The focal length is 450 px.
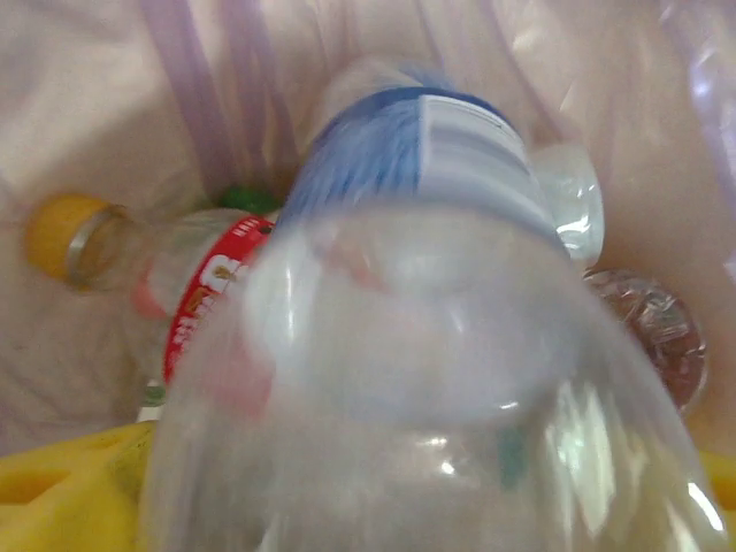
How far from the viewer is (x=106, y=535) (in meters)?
0.071

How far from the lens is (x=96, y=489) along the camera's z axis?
0.069m

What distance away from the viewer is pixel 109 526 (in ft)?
0.237

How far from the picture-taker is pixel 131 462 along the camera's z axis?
78 mm

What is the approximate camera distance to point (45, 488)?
0.068 metres

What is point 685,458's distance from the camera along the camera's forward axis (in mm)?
72

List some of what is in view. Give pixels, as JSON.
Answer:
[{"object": "blue label", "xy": [426, 173]}, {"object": "yellow cap", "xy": [67, 238]}]

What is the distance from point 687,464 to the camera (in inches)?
2.76
